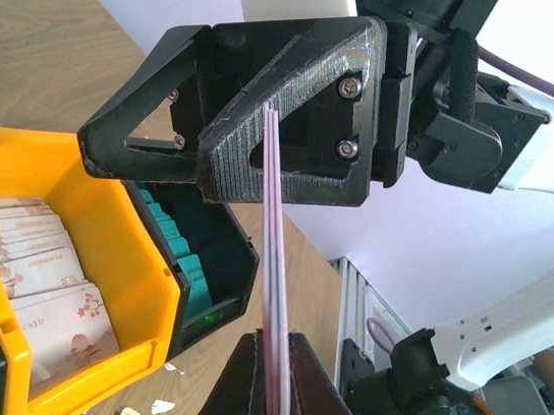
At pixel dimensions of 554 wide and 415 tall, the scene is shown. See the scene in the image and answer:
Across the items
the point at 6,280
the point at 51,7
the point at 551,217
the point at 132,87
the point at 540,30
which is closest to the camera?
the point at 132,87

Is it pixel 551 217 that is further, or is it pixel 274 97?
pixel 551 217

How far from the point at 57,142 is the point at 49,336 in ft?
0.434

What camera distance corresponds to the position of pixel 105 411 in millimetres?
278

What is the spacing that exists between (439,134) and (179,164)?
5.71 inches

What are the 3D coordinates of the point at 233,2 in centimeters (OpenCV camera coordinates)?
(-6.5, -30.8, 60.2)

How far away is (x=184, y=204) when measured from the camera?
0.424m

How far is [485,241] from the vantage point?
2.358 feet

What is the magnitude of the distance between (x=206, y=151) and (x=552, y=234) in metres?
0.776

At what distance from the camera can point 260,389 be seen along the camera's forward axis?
6.7 cm

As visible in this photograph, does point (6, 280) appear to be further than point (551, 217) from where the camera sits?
No

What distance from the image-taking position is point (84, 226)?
0.313 meters

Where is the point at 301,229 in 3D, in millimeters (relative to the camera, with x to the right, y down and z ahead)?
(48, 42, 770)

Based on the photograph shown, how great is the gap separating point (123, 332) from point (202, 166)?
25.5 cm

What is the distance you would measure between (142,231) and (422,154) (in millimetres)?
199

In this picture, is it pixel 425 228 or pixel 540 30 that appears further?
pixel 425 228

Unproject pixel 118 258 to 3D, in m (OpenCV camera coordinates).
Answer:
(-0.120, 0.039, 0.300)

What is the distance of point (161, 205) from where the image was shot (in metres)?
0.432

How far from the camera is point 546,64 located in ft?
1.869

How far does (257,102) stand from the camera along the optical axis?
104mm

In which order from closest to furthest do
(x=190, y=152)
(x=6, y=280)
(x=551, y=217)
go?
(x=190, y=152) < (x=6, y=280) < (x=551, y=217)

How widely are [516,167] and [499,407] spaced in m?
0.926

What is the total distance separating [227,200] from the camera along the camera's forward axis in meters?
0.102
